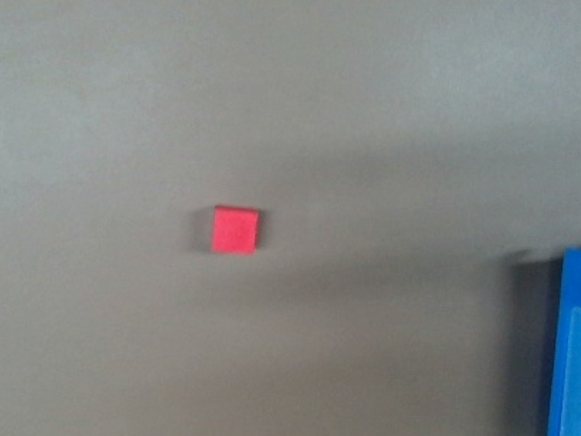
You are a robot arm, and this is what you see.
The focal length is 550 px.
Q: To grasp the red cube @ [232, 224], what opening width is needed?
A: 1.4 in
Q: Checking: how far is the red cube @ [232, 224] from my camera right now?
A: 17.9 in
